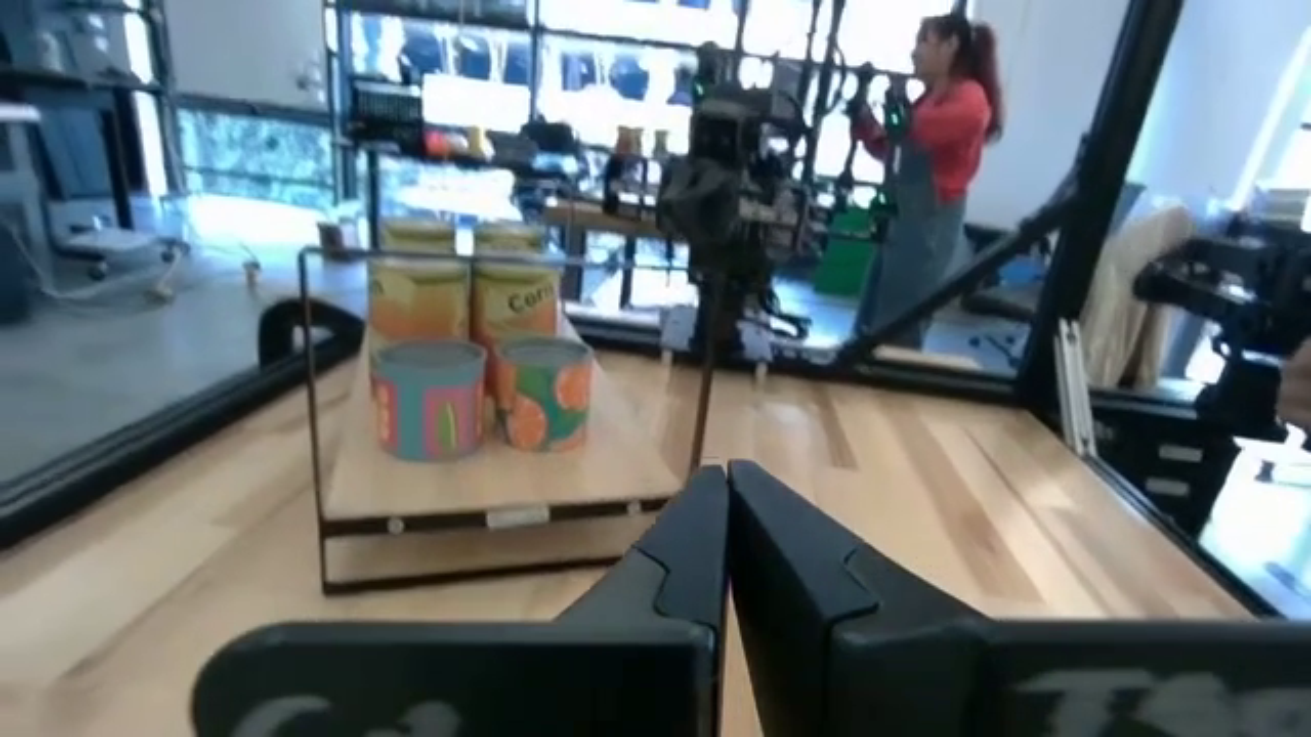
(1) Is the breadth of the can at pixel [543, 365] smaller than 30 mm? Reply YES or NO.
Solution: NO
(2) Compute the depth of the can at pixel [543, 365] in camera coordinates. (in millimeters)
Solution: Around 413 mm
